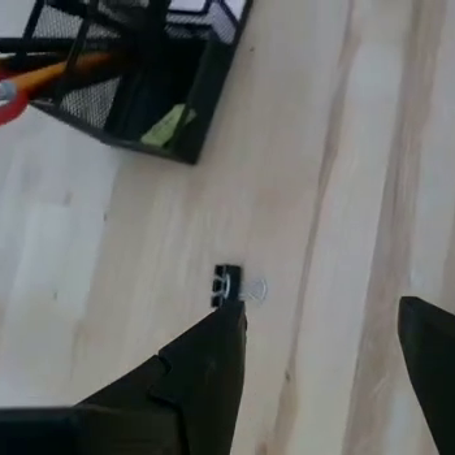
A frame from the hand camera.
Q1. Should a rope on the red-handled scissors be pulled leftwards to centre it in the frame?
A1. no

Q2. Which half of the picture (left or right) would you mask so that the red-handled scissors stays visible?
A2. right

